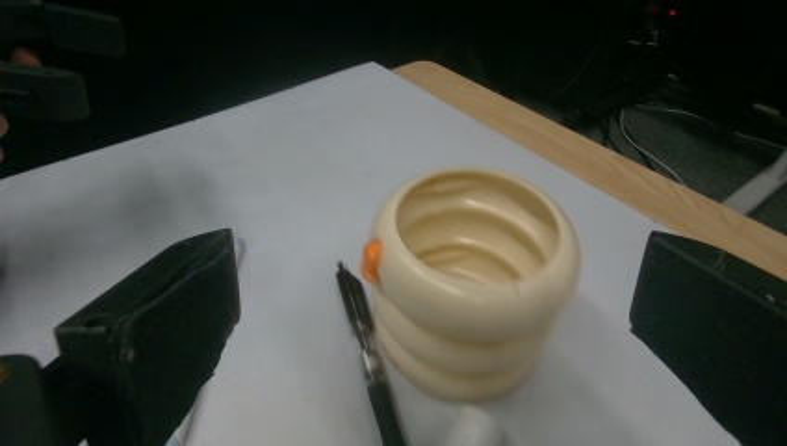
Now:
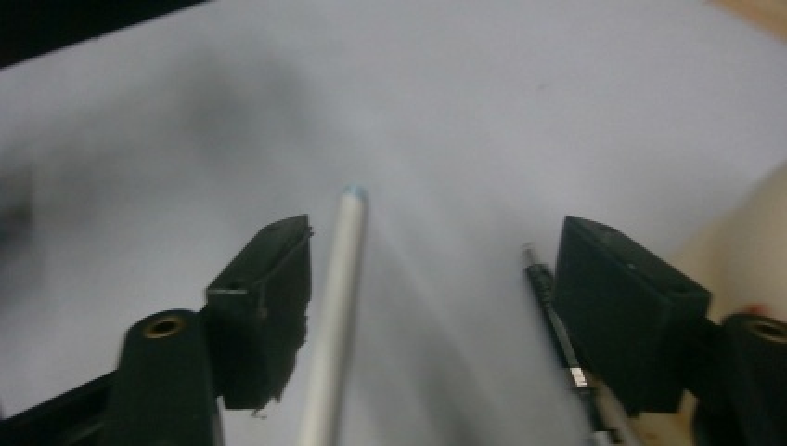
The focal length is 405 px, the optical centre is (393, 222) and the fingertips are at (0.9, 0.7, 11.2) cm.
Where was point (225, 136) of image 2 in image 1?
[152, 217]
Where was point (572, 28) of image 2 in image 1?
[393, 139]
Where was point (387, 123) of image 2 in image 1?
[264, 202]
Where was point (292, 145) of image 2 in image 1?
[198, 220]
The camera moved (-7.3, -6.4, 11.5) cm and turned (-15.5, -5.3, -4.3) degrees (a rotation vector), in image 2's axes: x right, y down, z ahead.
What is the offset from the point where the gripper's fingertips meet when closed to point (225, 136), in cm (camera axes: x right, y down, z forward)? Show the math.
Same point in image 1: (152, 217)
Lens distortion: small
Corrected for the turn = (152, 217) rotated by (15.5, 5.3, 4.3) degrees = (196, 90)
Shift in y = 90 - 136 = -46 px
Pixels from centre = 90 - 222 = -132 px
Depth = (focal length · move down - pixels from centre · move ahead) / shift = (405 · (-6.4) - (-132) · 11.5) / (-46) = (-2592 - (-1518)) / (-46) = -1074 / (-46) = 23.3 cm
Right of the camera = (x - centre x) · depth / focal length = (225 - 393) · 23.3 / 405 = -9.7 cm
Down from the camera = (y - centre y) · depth / focal length = (136 - 222) · 23.3 / 405 = -4.9 cm
Offset = (right, down, depth) - fingertips = (-9.7, -4.9, 23.3) - (0.9, 0.7, 11.2) = (-10.6, -5.6, 12.1) cm
Would the fingertips close on that exact spot? no
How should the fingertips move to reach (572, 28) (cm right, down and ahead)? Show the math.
Same point in image 1: (393, 139)
Lens distortion: small
Corrected for the turn = (393, 139) rotated by (15.5, 5.3, 4.3) degrees = (444, 16)
Shift in x = 444 - 572 = -128 px
Pixels from centre = 444 - 393 = 51 px
Depth = (focal length · move right - pixels from centre · move ahead) / shift = (405 · (-7.3) - 51 · 11.5) / (-128) = (-2956.5 - 586.5) / (-128) = -3543 / (-128) = 27.7 cm
Right of the camera ≈ 12.4 cm
Down from the camera ≈ -13.4 cm
Offset = (right, down, depth) - fingertips = (12.4, -13.4, 27.7) - (0.9, 0.7, 11.2) = (11.5, -14.1, 16.5) cm
Would the fingertips close on that exact spot? no
